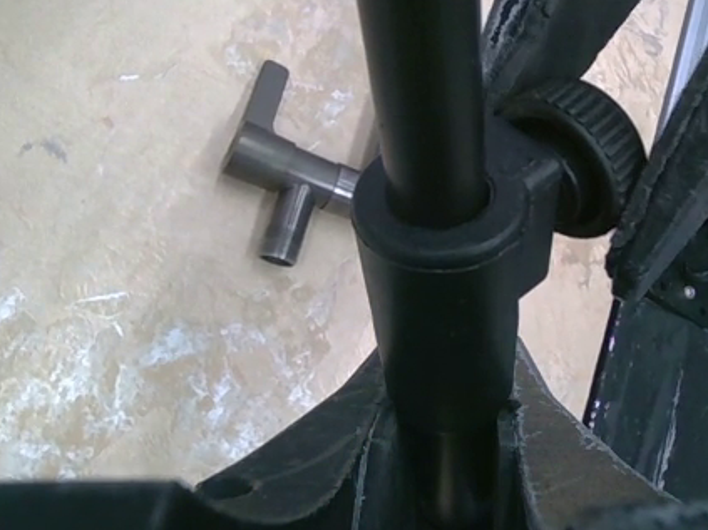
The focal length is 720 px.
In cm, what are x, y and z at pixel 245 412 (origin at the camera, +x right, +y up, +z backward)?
(-5.1, -7.2, -37.3)

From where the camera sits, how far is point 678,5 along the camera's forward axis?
58.1 centimetres

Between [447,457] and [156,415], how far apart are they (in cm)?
27.9

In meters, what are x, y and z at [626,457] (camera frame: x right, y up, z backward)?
(0.174, -0.124, -0.442)

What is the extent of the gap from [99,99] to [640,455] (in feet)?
1.235

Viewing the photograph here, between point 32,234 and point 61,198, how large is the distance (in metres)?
0.021

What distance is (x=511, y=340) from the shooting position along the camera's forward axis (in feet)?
0.293

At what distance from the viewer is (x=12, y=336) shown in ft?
1.137

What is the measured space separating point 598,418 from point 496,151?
40.0 centimetres

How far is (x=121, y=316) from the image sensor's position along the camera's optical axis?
36.4cm

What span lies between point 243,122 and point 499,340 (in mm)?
319

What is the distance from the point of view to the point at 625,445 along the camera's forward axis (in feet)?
1.457

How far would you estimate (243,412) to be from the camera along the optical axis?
0.373 m

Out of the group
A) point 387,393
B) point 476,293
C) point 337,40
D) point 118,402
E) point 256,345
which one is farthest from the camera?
point 337,40

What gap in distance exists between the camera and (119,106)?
0.386 m

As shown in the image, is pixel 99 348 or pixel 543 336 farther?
pixel 543 336

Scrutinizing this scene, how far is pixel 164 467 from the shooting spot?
355 mm

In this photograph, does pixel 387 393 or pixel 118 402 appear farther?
pixel 118 402

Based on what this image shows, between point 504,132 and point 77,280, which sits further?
point 77,280

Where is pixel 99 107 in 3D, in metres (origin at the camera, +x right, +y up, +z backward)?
(-0.123, 0.078, -0.382)

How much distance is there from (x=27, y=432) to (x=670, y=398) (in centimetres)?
37.2

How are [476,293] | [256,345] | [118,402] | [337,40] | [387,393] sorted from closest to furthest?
[476,293], [387,393], [118,402], [256,345], [337,40]

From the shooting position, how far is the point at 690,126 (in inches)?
3.24
